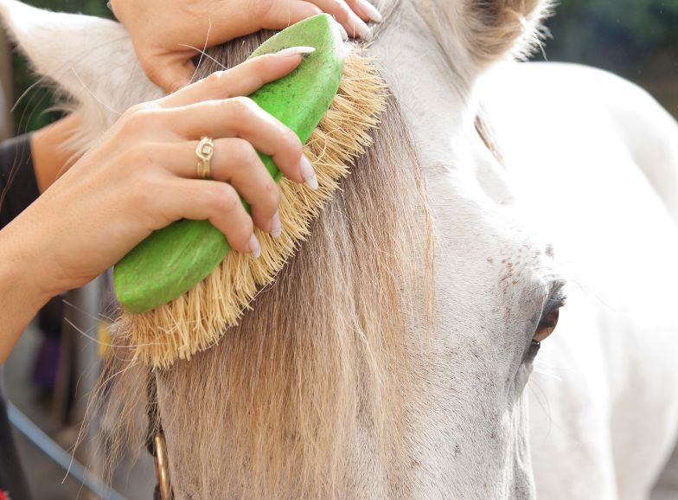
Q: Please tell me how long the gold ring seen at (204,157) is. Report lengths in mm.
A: Around 19 mm long.
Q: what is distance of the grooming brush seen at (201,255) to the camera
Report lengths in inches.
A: Its depth is about 12.4 in.
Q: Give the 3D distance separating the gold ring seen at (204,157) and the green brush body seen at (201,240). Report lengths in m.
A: Around 0.040 m, point to point.
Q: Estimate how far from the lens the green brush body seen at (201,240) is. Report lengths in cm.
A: It's about 31.6 cm away.
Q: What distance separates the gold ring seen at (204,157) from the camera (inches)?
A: Somewhere near 12.0 in.
